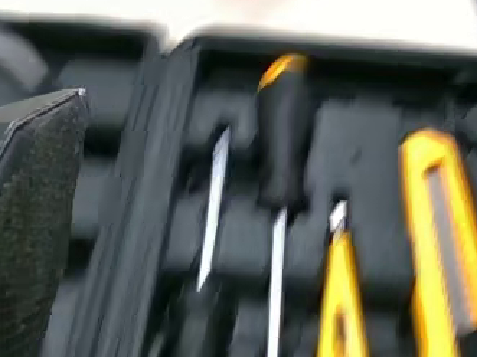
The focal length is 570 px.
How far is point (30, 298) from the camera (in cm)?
7.3
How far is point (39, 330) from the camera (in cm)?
7.6
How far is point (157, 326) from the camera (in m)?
0.187
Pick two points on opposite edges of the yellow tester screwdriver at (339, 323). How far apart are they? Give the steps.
Real span ≈ 1.5 cm
Edge pixels: (320, 324), (363, 322)
Span in the image = sqrt((363 - 320)^2 + (324 - 322)^2) = 43 px
